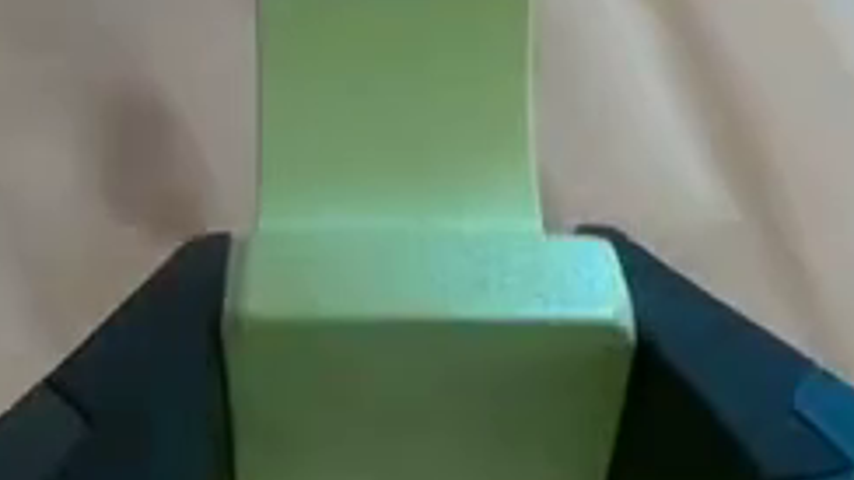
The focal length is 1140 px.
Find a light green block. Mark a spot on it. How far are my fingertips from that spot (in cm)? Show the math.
Where the fingertips would meet: at (397, 283), depth ≈ 10.9 cm
Light green block: at (428, 331), depth ≈ 8.3 cm
Forward = object depth − fingertip depth = 8.3 − 10.9 = -2.6 cm
Right of the fingertips ≈ 0.0 cm
Down from the fingertips ≈ -0.1 cm
Distance = √(forward² + right² + down²) = √((-2.6)² + 0.0² + (-0.1)²) = 2.6 cm
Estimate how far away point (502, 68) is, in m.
0.10
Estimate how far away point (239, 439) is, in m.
0.09
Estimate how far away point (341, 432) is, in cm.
8.6
